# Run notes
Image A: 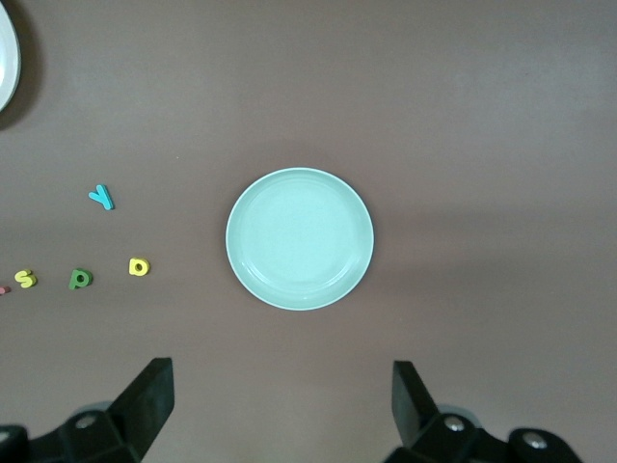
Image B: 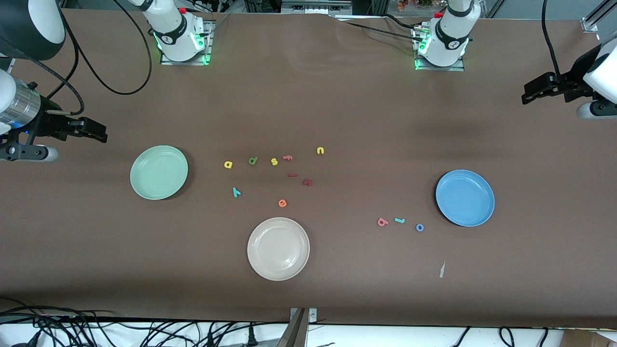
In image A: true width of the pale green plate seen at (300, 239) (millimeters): 200
